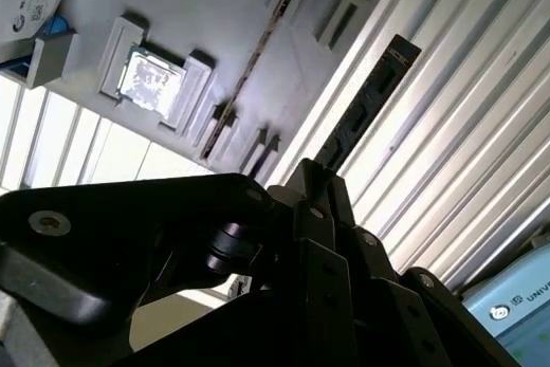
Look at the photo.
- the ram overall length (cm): 5.1
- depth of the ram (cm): 14.2
